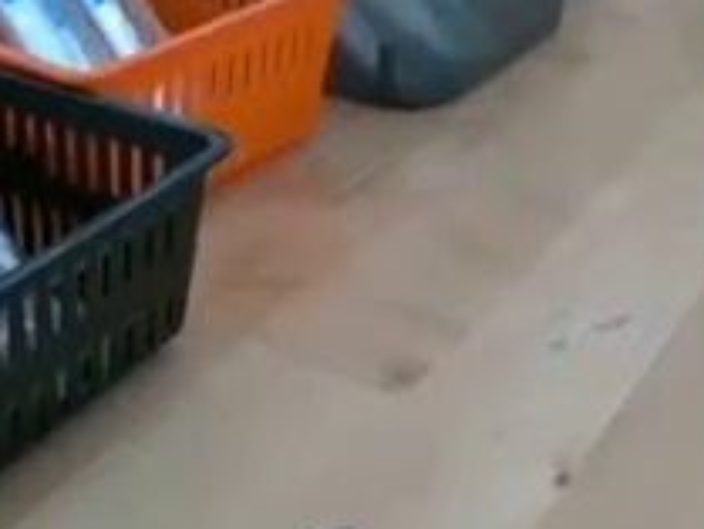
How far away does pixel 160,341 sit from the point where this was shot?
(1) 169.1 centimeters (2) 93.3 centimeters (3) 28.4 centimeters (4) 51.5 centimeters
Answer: (3) 28.4 centimeters
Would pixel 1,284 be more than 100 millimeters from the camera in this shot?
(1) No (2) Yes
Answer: (2) Yes
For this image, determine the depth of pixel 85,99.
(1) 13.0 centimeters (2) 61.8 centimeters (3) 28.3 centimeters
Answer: (3) 28.3 centimeters
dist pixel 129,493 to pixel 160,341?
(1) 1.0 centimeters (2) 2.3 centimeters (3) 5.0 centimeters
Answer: (3) 5.0 centimeters
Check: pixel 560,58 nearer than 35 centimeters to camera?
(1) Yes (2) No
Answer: (2) No
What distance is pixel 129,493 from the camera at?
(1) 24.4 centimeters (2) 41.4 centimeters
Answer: (1) 24.4 centimeters
